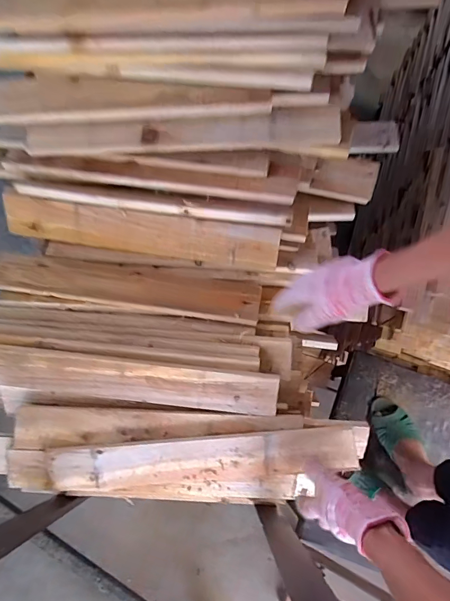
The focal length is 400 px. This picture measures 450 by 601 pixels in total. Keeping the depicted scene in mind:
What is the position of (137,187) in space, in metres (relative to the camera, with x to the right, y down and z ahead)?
(-0.151, -0.194, 0.697)

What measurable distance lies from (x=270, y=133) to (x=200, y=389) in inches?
16.38

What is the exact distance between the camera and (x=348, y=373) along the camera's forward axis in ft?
3.327

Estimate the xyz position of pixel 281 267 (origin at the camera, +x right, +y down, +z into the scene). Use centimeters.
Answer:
(10.2, -5.7, 71.1)

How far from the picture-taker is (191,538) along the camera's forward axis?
1482 mm

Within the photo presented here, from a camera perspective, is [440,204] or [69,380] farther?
[440,204]

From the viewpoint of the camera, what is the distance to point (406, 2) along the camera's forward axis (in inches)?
24.36

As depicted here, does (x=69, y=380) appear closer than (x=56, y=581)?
Yes

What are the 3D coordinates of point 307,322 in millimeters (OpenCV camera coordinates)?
(108, 30, 521)

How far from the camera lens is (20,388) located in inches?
25.93

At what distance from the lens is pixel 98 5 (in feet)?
1.873

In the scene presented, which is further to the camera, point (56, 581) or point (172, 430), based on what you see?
point (56, 581)

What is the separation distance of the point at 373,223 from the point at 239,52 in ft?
3.499

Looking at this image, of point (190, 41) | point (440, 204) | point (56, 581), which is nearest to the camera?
point (190, 41)

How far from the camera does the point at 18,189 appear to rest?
69.1 cm

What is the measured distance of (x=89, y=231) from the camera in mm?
712

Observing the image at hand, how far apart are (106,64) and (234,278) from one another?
380 millimetres

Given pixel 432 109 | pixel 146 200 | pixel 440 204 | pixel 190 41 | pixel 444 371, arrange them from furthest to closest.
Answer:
1. pixel 432 109
2. pixel 444 371
3. pixel 440 204
4. pixel 146 200
5. pixel 190 41

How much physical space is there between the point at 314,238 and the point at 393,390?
0.492 metres

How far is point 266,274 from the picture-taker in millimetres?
717

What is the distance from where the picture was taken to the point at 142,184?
689mm

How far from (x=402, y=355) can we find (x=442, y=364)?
0.096m

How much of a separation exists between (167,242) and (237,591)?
1423 mm
